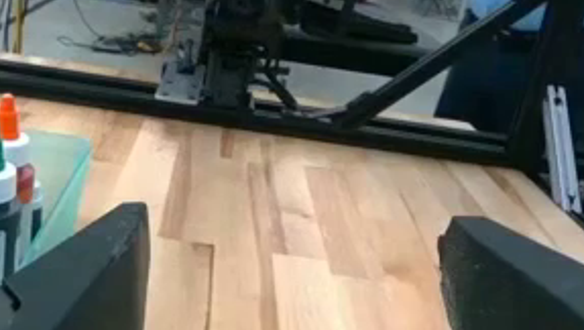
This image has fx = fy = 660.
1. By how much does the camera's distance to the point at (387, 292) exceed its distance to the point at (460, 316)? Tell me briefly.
Around 36 centimeters, I think.
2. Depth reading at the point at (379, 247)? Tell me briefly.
Estimated at 50 centimeters.
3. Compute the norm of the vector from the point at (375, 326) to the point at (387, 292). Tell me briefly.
About 4 centimeters apart.
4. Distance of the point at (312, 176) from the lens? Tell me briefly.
It's roughly 58 centimeters from the lens.
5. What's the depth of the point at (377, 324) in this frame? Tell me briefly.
Close to 42 centimeters.
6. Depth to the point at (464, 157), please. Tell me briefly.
72 centimeters or so.
